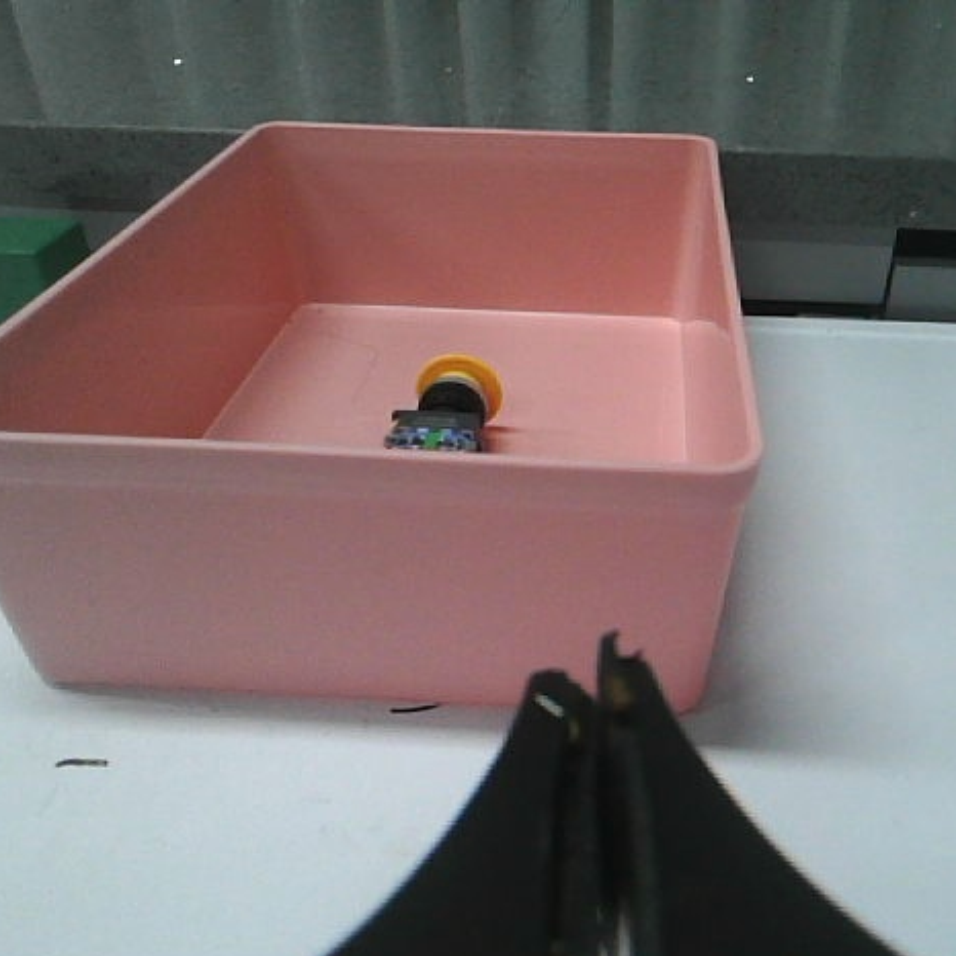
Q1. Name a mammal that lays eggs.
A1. The platypus is a mammal that lays eggs.

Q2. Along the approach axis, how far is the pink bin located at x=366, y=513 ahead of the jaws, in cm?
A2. ~16 cm

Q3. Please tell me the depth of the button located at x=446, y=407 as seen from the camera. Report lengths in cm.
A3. ~43 cm

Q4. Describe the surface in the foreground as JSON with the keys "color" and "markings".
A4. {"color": "white", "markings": "short dark lines"}

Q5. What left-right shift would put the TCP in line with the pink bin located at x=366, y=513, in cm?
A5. Left by 6 cm

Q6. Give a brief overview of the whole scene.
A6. A pink open bin sits on a white surface, with a small yellow and black push-button-like part inside it. Dark gripper tips reach in from the bottom of the view. Behind the bin are a grey, ridged backdrop and part of a green object at the left.

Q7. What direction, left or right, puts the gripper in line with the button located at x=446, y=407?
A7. Left

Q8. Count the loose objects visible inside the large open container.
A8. Just one object.

